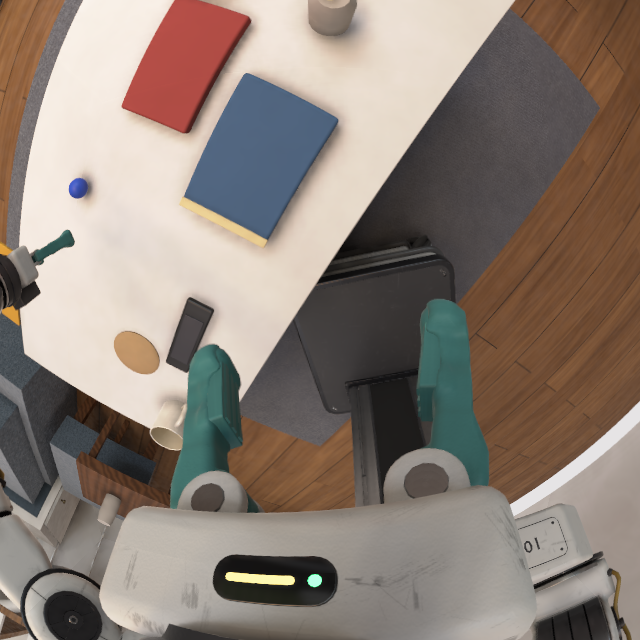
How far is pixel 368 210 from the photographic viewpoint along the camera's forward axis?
34.20 inches

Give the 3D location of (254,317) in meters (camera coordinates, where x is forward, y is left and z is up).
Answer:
(0.575, 0.118, 0.005)

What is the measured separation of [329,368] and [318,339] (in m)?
0.10

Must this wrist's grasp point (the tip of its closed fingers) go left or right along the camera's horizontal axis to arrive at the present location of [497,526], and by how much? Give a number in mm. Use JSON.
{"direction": "right", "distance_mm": 23}

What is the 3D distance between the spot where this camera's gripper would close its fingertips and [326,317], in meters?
0.65

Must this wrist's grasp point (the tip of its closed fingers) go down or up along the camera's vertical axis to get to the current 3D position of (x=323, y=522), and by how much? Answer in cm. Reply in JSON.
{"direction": "down", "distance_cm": 2.1}

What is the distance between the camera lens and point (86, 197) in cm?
44.7

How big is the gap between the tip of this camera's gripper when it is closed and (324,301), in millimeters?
629

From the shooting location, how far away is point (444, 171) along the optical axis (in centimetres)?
79.4

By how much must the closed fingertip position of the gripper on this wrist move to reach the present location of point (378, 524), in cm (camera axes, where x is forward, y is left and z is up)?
(-8.3, -0.7, -2.0)

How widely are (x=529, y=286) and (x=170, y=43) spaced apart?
1225 millimetres

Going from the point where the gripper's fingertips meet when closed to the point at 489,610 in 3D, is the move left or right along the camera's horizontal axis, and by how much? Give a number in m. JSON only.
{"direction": "right", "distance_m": 0.019}

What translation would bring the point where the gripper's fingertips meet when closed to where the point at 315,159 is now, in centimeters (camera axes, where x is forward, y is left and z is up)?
(30.5, 0.8, 24.2)

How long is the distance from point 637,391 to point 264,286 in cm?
234.8

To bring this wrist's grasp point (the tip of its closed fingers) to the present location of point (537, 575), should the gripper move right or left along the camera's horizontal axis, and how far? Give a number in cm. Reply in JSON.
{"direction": "right", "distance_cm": 21.8}

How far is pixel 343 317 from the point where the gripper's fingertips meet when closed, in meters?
0.65

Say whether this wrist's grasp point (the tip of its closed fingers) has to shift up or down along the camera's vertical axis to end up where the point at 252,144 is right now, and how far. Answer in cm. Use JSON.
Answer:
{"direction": "up", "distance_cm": 25.1}

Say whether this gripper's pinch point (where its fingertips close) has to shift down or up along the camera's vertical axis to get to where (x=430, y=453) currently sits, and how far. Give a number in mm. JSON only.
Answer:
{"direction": "down", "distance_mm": 19}

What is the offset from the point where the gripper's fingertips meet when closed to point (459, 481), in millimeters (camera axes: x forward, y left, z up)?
(-68, -27, -23)

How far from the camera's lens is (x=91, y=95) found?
34.9cm
